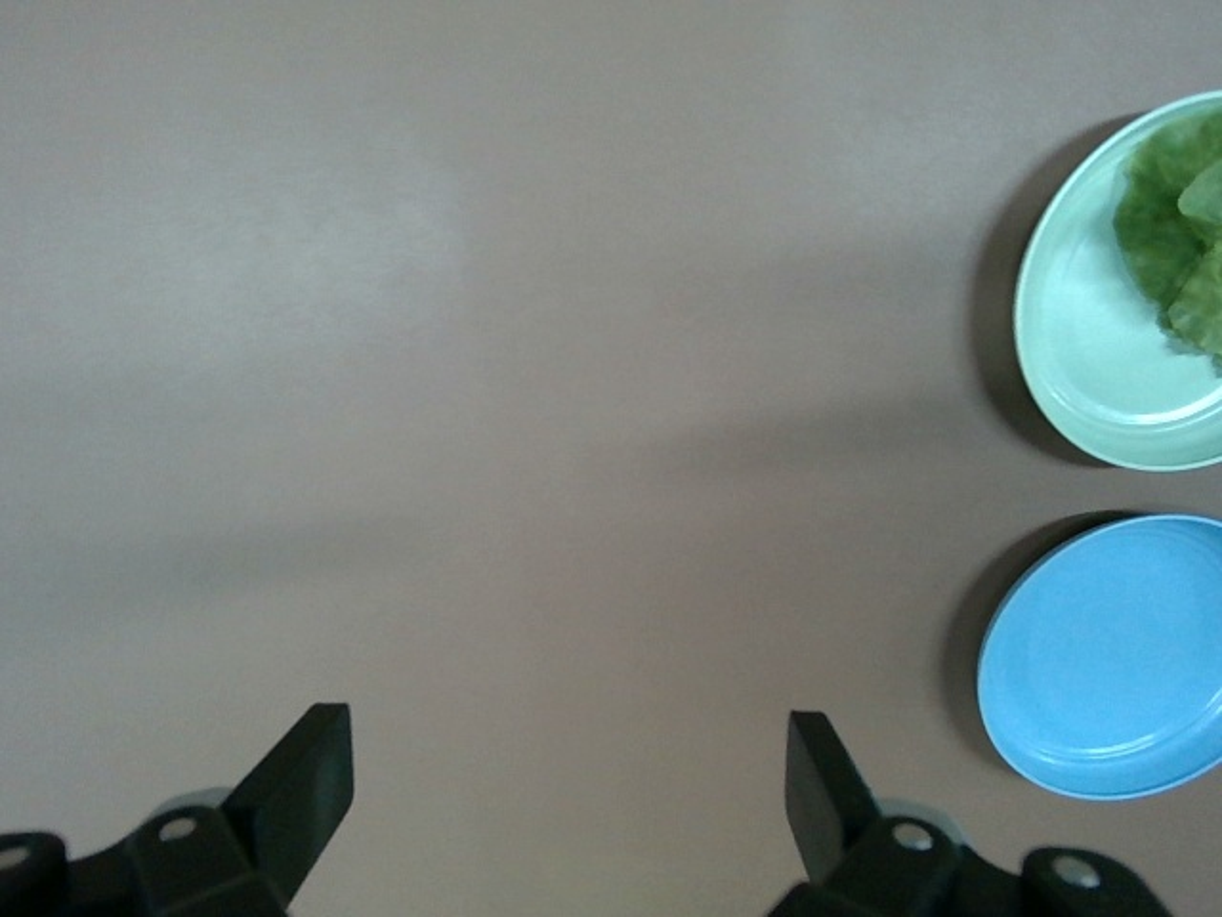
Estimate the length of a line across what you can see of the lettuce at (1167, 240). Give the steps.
True size ≈ 11.3 cm
Endpoints: (1167, 123), (1167, 335)
Size in the image = 335 − 123 = 212 px
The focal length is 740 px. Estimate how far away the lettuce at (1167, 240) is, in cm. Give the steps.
Depth = focal length × true size / size in the image = 740 × 11.3 / 212 = 39.4 cm
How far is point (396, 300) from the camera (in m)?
0.410
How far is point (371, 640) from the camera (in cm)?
46.3
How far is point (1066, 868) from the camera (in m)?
0.096
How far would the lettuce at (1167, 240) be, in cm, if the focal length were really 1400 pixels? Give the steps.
Depth = focal length × true size / size in the image = 1400 × 11.3 / 212 = 74.6 cm
